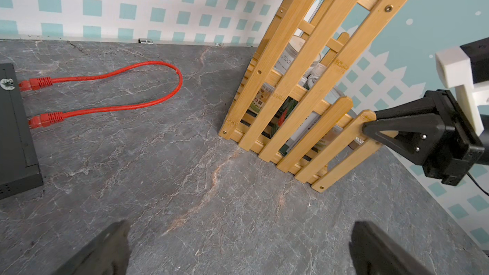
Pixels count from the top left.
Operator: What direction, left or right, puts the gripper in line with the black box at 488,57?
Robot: right
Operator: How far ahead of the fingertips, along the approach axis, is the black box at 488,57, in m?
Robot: 0.152
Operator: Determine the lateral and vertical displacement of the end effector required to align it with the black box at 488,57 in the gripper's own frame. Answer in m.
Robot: right 0.237; up 0.028
